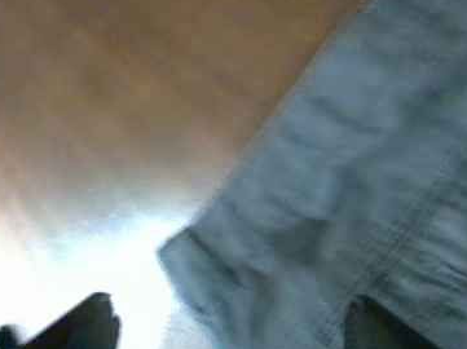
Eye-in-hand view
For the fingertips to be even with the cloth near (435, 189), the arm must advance 12.1 centimetres.
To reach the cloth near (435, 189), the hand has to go right.
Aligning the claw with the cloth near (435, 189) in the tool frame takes 10.7 centimetres right and 3.3 centimetres down.
